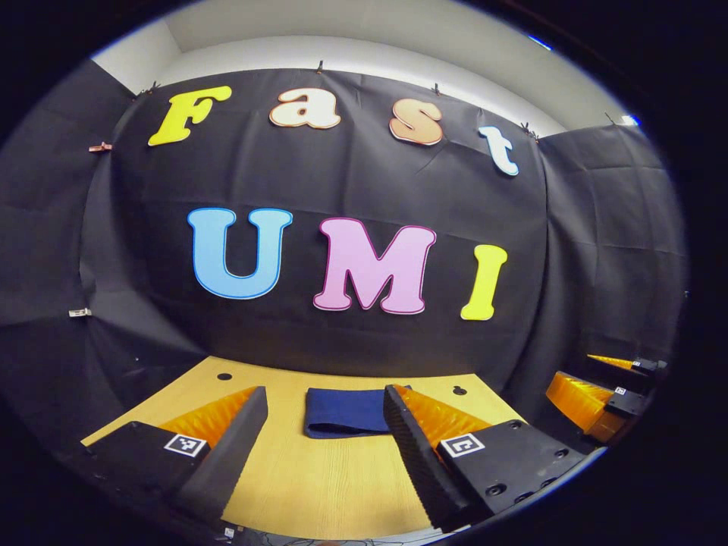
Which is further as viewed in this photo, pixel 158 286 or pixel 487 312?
pixel 487 312

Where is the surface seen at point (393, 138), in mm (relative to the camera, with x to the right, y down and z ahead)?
(120, -515, 705)

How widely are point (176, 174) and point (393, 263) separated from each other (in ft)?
2.643

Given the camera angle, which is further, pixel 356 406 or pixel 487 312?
pixel 487 312

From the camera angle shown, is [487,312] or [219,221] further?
[487,312]

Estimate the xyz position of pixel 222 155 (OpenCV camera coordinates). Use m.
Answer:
(-0.441, -0.446, 0.604)

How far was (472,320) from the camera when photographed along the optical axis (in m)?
0.788

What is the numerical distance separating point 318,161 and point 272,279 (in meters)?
0.439

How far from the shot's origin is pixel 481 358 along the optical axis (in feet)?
2.717

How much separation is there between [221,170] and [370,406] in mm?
947

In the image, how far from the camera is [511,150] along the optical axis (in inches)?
30.77

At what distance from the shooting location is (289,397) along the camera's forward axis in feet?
2.016

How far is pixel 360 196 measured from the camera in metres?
0.697

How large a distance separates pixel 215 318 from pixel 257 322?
5.96 inches

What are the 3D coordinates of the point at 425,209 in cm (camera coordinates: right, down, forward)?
(19.8, -22.5, 72.9)

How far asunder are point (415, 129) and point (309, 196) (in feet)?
1.587

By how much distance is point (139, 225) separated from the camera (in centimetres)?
55.5

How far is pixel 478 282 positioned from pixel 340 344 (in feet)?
1.713

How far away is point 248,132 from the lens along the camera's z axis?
614 millimetres

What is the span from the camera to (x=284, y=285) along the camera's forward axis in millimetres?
682

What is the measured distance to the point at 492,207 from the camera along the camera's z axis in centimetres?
76.9
